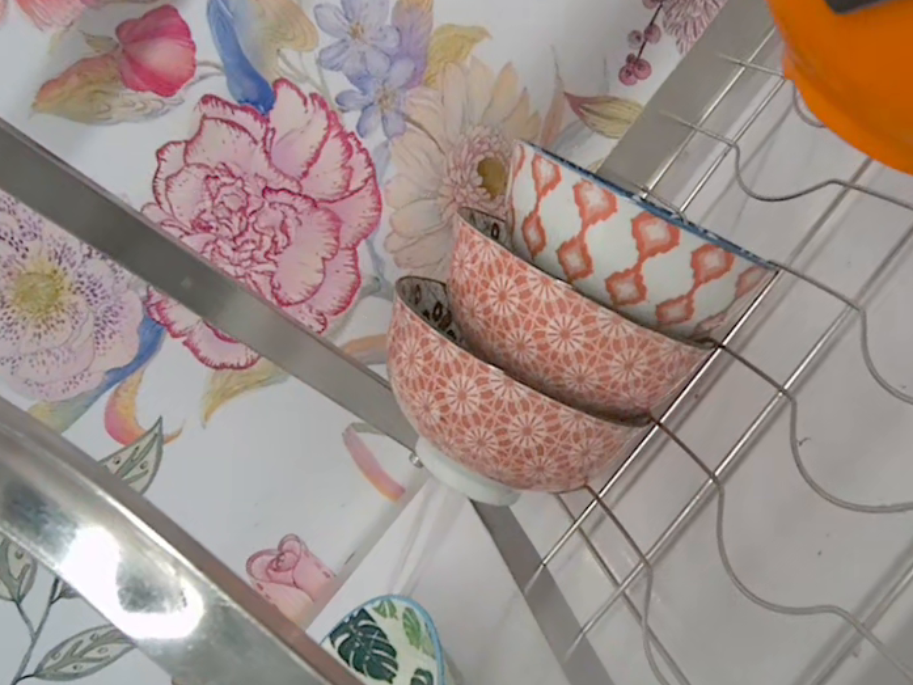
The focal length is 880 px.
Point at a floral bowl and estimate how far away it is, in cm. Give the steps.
Pixel: (595, 235)
Opposite edges: (509, 193), (741, 311)
Apparent span = √((741 - 509)² + (311 - 193)²) = 260 px
Real span ≈ 9.5 cm
Depth = focal length × real span / apparent span = 880 × 9.5 / 260 = 32.2 cm
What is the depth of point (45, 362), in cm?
49.5
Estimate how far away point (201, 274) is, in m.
0.366
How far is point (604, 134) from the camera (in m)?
0.552
